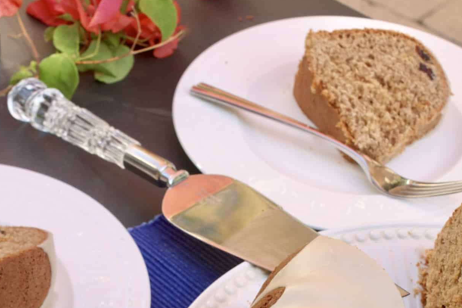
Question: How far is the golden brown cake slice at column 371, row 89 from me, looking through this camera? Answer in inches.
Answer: 29.9 in.

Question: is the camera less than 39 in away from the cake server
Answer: Yes.

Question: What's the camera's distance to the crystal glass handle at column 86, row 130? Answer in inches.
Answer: 27.9 in.

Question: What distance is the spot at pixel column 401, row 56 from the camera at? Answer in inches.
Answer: 30.9 in.

